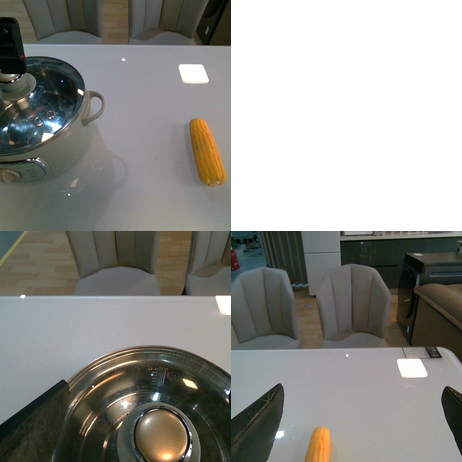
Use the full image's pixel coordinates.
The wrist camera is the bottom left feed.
Query: Quick one: gripper-relative move to the knob at <162, 435>, all three components (centimeters)? Round it.
Result: Right 2 cm, down 6 cm, forward 1 cm.
